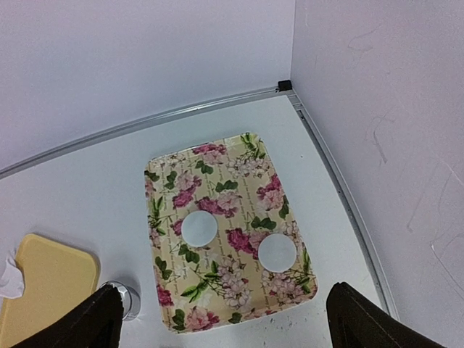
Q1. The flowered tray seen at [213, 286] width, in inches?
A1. I'd estimate 8.5 in.

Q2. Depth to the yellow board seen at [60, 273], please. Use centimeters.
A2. The yellow board seen at [60, 273] sits about 34.6 cm away.

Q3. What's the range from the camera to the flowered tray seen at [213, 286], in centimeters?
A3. It's roughly 31.9 cm from the lens.

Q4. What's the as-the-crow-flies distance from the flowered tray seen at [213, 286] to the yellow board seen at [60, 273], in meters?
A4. 0.274 m

